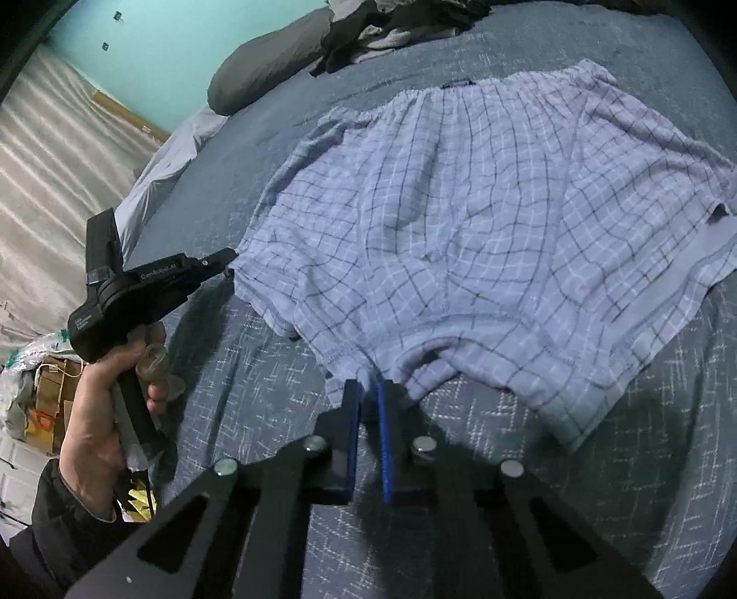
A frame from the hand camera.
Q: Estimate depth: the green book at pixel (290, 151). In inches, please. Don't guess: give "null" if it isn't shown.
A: null
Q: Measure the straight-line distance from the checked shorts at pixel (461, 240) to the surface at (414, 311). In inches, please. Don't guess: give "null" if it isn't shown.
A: 1.9
